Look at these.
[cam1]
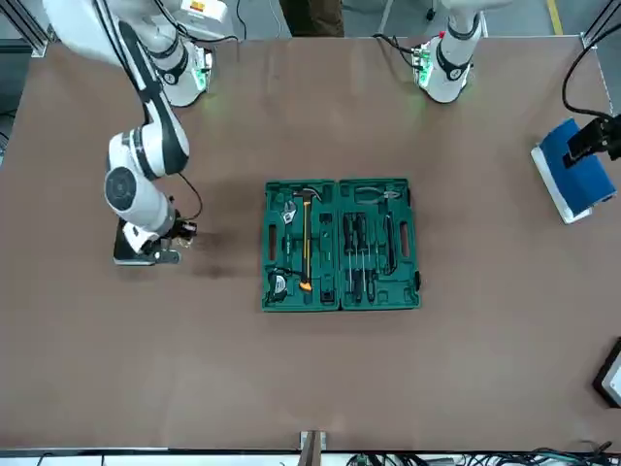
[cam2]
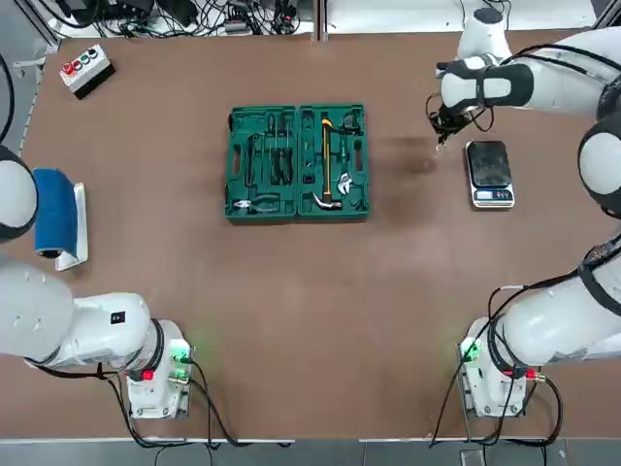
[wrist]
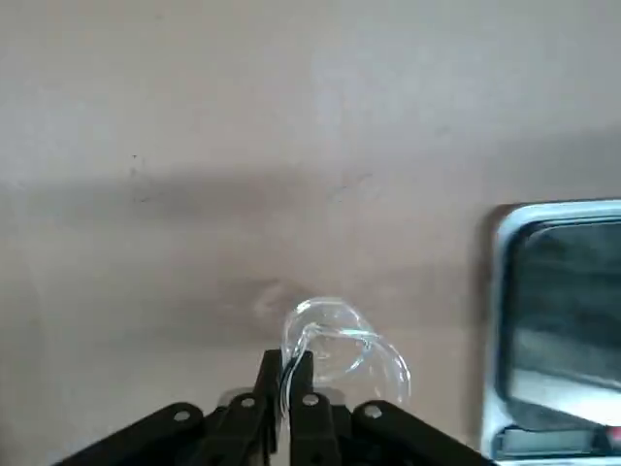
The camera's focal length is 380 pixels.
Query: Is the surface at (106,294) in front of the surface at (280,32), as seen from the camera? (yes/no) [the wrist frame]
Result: no
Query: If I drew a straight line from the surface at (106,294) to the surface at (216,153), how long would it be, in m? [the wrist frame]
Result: 0.123
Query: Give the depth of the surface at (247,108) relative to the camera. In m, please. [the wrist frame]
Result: 0.227
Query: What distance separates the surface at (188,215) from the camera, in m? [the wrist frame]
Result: 0.241
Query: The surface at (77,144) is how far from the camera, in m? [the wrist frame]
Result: 0.230
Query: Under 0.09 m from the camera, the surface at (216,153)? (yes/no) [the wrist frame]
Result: no
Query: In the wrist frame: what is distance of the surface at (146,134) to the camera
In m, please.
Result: 0.230
